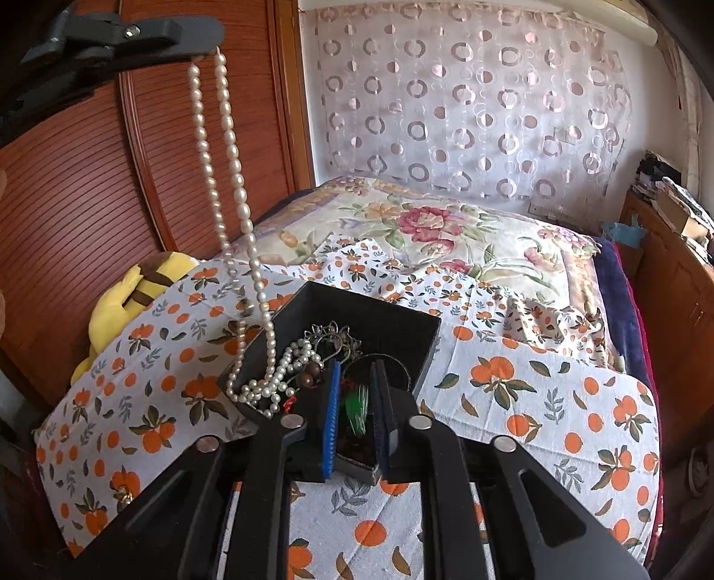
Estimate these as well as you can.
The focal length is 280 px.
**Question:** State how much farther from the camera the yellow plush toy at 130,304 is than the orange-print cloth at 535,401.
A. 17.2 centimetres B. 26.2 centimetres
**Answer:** B

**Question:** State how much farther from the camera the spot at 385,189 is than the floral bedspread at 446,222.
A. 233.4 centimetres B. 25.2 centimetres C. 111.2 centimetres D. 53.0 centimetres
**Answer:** B

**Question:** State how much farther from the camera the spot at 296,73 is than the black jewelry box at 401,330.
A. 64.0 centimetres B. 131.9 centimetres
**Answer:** B

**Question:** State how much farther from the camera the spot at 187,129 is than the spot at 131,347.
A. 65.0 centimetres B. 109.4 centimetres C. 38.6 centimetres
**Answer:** C

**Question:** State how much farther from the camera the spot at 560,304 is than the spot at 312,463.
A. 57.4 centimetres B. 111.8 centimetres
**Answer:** A

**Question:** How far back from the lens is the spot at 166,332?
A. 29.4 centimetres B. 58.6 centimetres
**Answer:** A

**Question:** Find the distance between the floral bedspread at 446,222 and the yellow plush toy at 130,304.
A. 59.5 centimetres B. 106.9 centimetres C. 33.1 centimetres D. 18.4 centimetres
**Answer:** B

